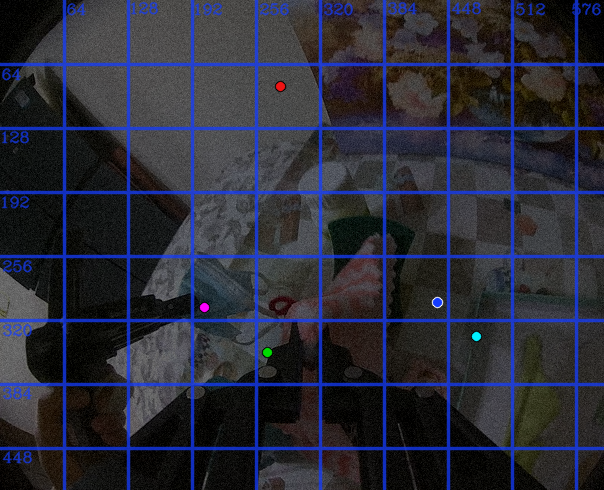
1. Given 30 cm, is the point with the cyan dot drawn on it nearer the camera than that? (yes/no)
Yes.
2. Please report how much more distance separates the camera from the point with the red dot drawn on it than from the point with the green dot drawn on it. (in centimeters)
12.5
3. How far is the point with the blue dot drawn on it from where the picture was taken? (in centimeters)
19.9
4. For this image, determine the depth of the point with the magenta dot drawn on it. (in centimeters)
22.0
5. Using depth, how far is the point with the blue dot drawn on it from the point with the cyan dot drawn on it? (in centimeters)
5.3
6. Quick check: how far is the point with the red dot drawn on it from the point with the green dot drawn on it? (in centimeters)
50.1
